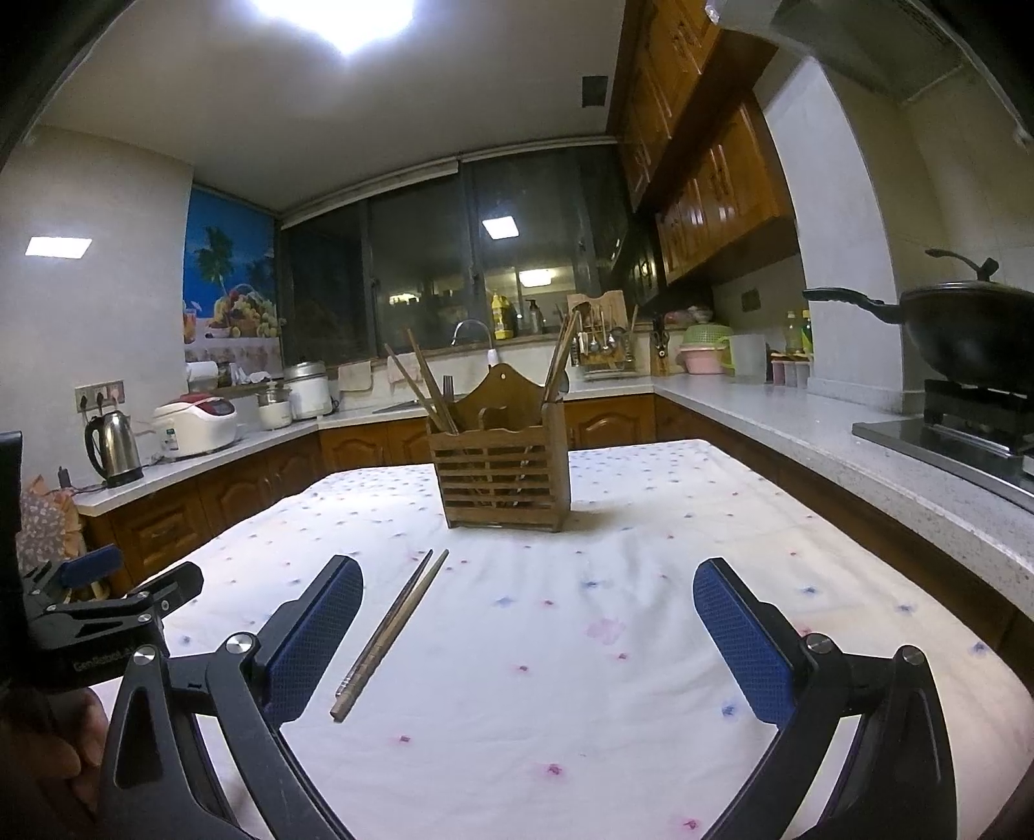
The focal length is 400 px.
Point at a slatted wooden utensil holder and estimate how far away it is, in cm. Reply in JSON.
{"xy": [504, 473], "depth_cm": 42.4}
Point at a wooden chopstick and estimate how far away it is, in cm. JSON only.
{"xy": [386, 637], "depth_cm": 25.8}
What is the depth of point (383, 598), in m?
0.31
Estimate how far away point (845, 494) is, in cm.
32.7
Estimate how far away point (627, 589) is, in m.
0.29
